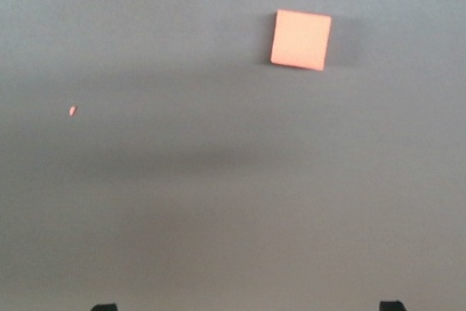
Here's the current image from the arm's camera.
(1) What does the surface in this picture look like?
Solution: Plain, smooth-looking and gray
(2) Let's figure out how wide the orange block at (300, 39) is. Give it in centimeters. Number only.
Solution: 6.1
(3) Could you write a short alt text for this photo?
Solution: An orange block and a tiny orange speck lie on a plain gray surface.
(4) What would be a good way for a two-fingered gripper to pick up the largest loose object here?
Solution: Grasp it by two opposite sides
